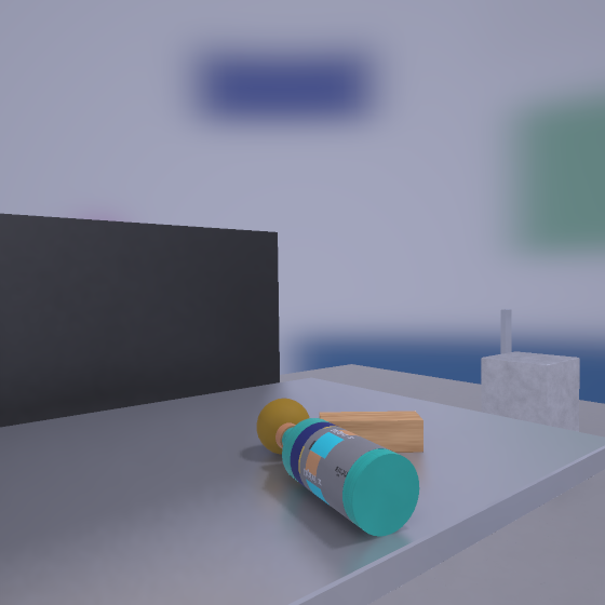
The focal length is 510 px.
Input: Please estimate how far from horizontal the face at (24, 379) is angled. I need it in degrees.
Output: 90
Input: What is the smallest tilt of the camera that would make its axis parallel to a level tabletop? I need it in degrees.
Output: 2
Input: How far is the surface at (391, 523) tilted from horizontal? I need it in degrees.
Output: 90
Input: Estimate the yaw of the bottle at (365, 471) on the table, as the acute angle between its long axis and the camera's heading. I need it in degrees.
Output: 27
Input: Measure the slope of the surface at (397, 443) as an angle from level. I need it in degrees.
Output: 90
